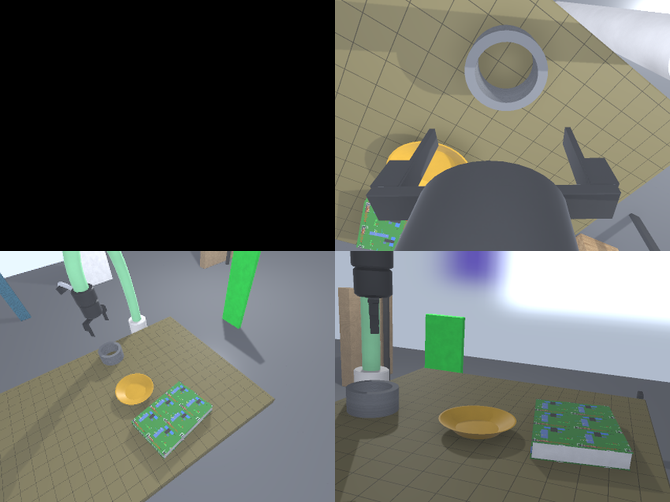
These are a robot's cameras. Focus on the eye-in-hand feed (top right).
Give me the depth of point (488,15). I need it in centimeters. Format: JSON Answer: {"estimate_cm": 25.8}
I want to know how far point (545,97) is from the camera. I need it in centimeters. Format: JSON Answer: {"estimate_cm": 32.0}
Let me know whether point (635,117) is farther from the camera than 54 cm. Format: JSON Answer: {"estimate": false}
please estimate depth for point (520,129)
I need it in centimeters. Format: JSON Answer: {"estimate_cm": 35.1}
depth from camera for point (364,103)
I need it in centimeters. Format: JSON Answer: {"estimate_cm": 32.3}
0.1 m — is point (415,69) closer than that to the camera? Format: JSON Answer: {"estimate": false}
